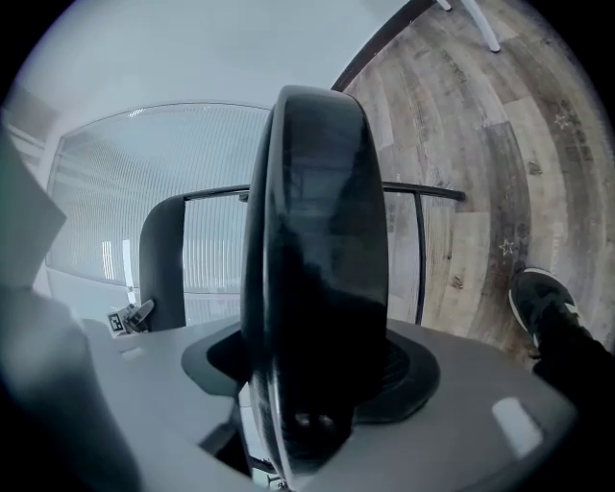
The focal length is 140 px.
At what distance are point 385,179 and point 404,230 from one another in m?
0.215

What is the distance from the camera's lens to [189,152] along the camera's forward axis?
0.577 metres

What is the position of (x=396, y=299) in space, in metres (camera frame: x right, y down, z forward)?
(0.319, 0.203, 0.456)

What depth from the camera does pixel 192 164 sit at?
59.2 cm

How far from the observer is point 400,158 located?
0.435m

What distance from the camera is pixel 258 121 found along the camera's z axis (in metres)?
0.683

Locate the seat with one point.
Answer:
(316, 269)

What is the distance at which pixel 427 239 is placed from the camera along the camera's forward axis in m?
0.356

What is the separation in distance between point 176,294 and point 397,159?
2.779 feet

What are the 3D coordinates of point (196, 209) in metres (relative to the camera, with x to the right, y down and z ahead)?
(-0.563, -0.168, 0.622)

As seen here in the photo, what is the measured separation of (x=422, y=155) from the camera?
35.4 cm

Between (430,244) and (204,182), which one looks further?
(204,182)

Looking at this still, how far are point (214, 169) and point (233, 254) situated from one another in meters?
0.459

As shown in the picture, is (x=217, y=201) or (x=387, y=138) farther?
(x=217, y=201)

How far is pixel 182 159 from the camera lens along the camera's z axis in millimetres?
566

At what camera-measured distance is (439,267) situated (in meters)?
0.316

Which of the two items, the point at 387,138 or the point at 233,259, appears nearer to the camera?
the point at 387,138

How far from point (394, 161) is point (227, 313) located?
105.6 centimetres
